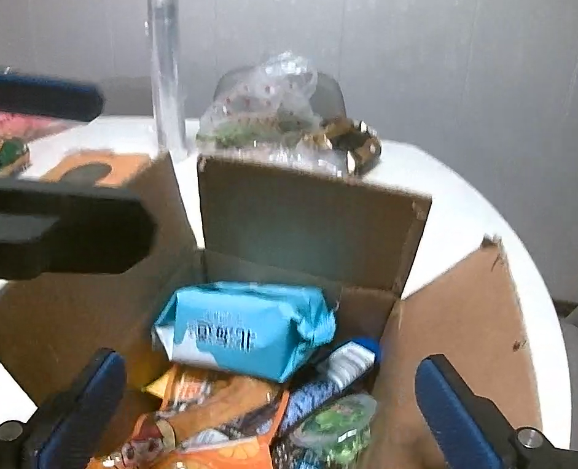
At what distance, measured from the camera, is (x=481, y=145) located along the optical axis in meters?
1.134

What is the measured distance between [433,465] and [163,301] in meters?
0.170

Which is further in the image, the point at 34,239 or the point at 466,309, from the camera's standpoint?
the point at 466,309

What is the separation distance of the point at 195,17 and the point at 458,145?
95.4 cm

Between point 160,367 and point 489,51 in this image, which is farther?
point 489,51

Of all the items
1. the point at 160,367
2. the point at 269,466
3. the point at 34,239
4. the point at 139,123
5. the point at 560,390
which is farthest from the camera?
the point at 139,123

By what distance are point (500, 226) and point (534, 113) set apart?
80.0 centimetres

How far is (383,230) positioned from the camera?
0.650 ft

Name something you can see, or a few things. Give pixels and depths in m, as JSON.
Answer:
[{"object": "green-topped tub", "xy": [338, 425], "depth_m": 0.171}, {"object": "open cardboard box", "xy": [458, 324], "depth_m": 0.159}, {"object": "white desk", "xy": [470, 214], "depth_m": 0.551}, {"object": "blue packet", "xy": [242, 331], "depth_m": 0.180}]

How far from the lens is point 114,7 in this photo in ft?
3.416

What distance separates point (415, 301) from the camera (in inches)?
8.00

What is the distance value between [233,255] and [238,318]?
0.227 feet

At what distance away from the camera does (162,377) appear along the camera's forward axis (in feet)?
0.705

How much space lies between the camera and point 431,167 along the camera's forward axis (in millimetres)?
688

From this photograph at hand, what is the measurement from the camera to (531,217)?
4.052ft

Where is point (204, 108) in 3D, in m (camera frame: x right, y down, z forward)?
(-0.283, -0.434, 1.223)

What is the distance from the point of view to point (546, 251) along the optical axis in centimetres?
130.3

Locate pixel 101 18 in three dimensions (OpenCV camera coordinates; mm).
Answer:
(-652, -784, 1065)
